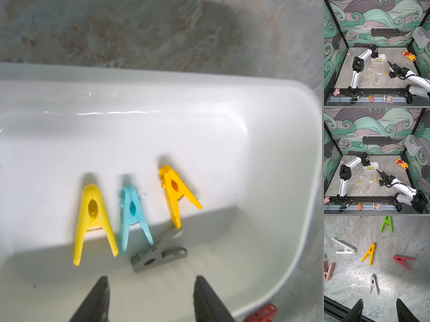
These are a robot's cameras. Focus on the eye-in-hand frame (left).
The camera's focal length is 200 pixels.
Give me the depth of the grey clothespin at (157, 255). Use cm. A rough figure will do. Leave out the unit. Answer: 19
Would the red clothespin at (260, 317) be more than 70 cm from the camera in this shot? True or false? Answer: False
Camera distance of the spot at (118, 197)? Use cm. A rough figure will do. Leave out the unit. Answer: 17
